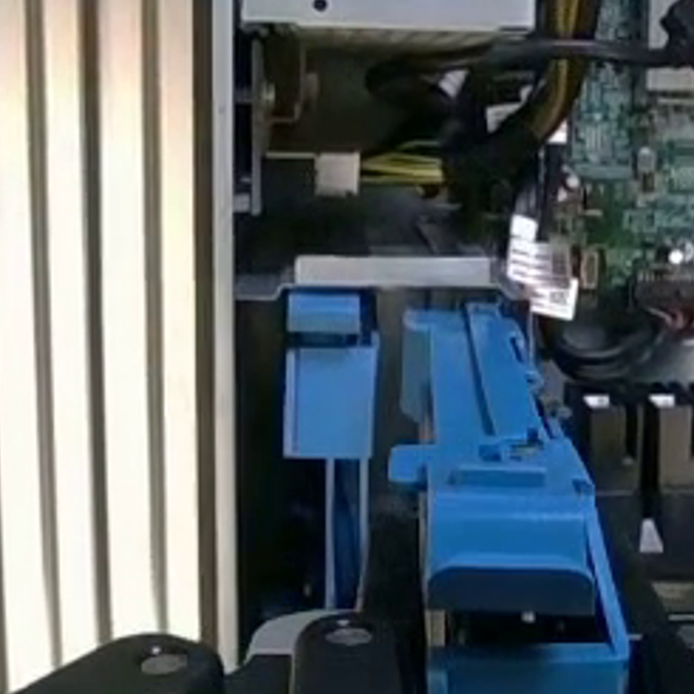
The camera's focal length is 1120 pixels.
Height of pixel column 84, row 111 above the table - 0.0 centimetres
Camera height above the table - 40.9 centimetres
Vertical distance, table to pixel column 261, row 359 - 15.3 centimetres
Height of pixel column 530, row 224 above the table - 7.3 centimetres
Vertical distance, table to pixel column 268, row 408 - 14.5 centimetres
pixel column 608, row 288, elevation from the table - 1.7 centimetres
